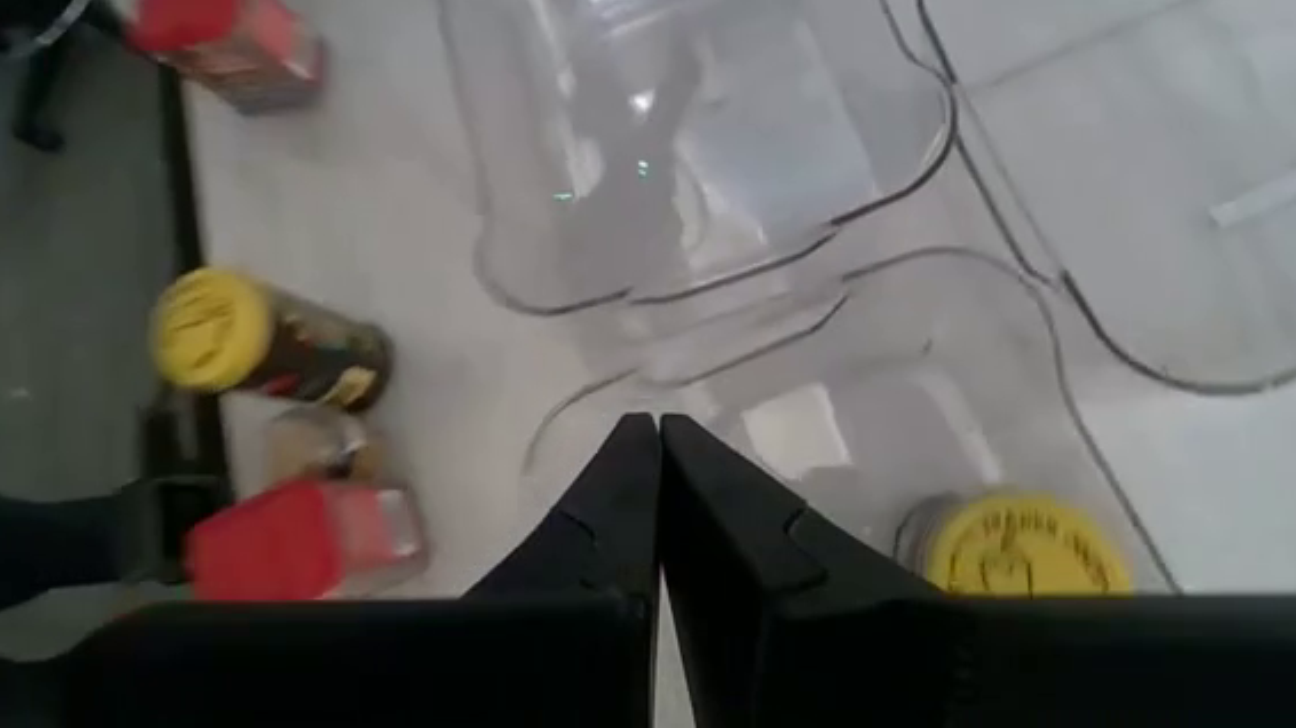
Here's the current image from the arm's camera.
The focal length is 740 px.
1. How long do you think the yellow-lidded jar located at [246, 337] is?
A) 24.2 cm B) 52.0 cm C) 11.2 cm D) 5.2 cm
C
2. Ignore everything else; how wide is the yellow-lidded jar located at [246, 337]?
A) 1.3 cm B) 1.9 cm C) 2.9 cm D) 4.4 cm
D
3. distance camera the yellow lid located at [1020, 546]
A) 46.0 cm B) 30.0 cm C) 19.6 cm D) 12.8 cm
C
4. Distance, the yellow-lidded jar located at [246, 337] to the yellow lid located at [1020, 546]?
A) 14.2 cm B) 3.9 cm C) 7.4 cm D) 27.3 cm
D
